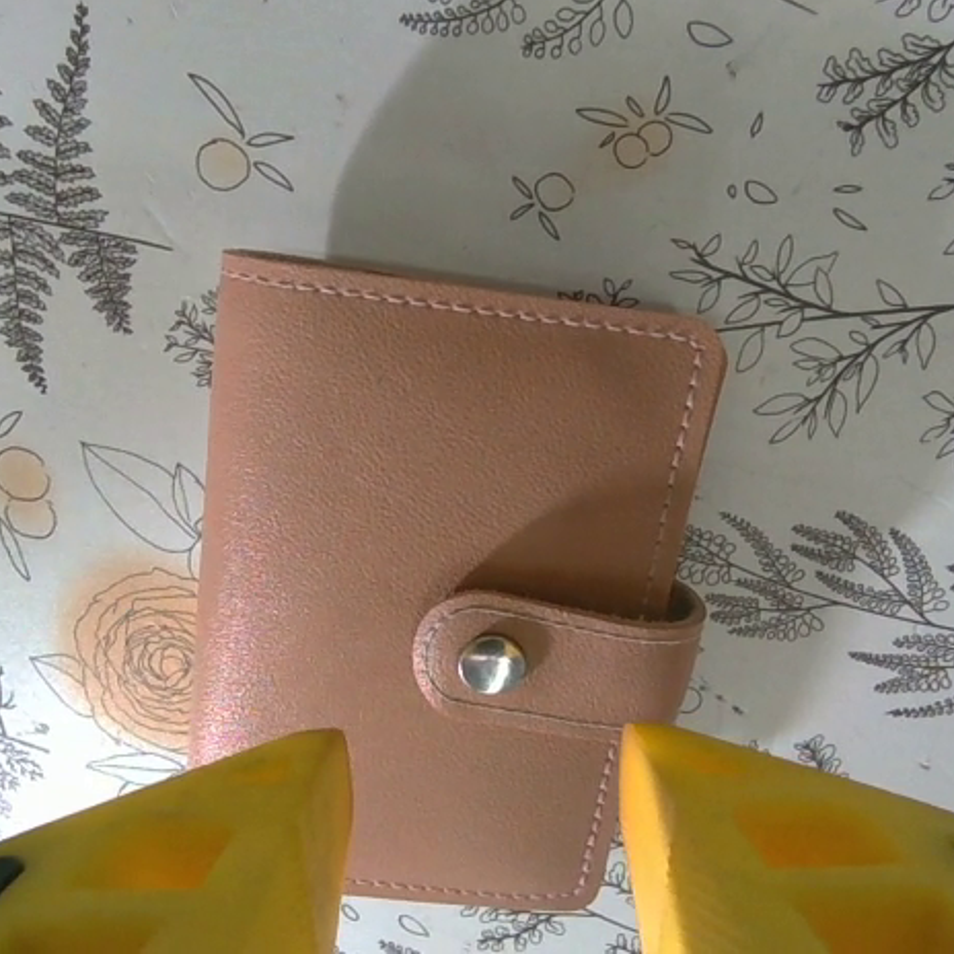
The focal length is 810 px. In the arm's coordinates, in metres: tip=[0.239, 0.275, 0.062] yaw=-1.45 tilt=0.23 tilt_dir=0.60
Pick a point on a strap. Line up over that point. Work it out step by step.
Strap: at (584, 656)
Spot straight below the gripper: (502, 669)
Error right in the image ≈ 0.012 m
Error up in the image ≈ 0.002 m
Image right, in the arm's axes = (cos(yaw), sin(yaw)) = (cos(-1.45), sin(-1.45)) = (0.121, -0.993)
Image up, in the arm's axes = (-sin(yaw), cos(yaw)) = (0.993, 0.121)
Move = error right × image right + error up × image up = 0.012 × (0.121, -0.993) + 0.002 × (0.993, 0.121) = (0.003, -0.012) m
Target = tip + move = (0.239, 0.275) + (0.003, -0.012) = (0.242, 0.263) m
Length of the move = √(0.003² + (-0.012)²) = 0.012 m
Already lined up (within 0.02 m)? 0.012 < 0.02, so yes
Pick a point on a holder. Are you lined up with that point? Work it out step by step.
Holder: at (451, 523)
Spot straight below the gripper: (502, 669)
Error right in the image ≈ -0.007 m
Error up in the image ≈ 0.021 m
Image right, in the arm's axes = (cos(yaw), sin(yaw)) = (cos(-1.45), sin(-1.45)) = (0.121, -0.993)
Image up, in the arm's axes = (-sin(yaw), cos(yaw)) = (0.993, 0.121)
Move = error right × image right + error up × image up = -0.007 × (0.121, -0.993) + 0.021 × (0.993, 0.121) = (0.020, 0.009) m
Target = tip + move = (0.239, 0.275) + (0.020, 0.009) = (0.259, 0.284) m
Length of the move = √(0.020² + 0.009²) = 0.022 m
Lined up (within 0.02 m)? 0.022 ≥ 0.02, so no
